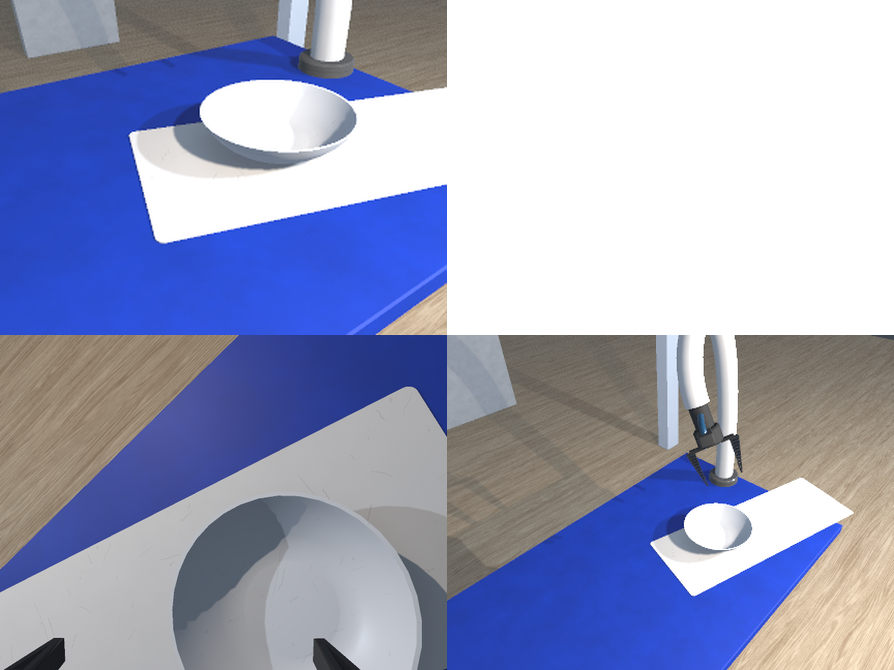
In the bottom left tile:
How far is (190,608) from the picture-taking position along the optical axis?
0.30 meters

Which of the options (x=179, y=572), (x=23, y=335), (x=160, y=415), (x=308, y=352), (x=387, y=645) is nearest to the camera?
(x=387, y=645)

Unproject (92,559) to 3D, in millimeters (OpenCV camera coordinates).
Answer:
(-134, 58, 373)

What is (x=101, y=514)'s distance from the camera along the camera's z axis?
14.94 inches

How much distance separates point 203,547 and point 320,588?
0.324 ft

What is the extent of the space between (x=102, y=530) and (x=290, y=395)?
228 millimetres

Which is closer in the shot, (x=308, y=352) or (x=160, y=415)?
(x=308, y=352)

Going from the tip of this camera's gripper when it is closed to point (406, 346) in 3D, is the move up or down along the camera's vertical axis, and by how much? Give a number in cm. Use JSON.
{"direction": "up", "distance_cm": 17.8}

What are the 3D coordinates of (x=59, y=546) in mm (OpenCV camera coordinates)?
(-176, 47, 392)

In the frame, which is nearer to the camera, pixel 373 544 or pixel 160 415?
pixel 373 544

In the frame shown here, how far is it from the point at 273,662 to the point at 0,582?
316 millimetres

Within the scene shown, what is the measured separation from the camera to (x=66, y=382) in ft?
4.47

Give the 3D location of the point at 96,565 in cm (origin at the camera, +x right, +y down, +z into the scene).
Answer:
(-12.9, 6.3, 37.1)

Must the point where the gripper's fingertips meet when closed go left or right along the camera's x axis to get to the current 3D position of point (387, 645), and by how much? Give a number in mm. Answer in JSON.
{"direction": "right", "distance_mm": 124}

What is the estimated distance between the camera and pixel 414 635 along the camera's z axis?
233 millimetres

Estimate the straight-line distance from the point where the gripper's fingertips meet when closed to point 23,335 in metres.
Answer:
1.74

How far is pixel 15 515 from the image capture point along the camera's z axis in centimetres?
134.3

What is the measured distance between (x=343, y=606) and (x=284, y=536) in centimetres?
7.0

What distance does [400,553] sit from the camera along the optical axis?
0.919 feet

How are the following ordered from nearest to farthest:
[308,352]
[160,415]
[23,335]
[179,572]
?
1. [179,572]
2. [308,352]
3. [160,415]
4. [23,335]

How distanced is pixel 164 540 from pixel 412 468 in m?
0.22

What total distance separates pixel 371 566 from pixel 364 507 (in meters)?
0.05

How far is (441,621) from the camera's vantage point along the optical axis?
26.4 centimetres

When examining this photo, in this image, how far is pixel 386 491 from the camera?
0.29 m

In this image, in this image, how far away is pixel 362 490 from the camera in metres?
0.30

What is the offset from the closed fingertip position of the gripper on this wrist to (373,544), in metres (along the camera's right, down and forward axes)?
(0.116, -0.019, 0.137)
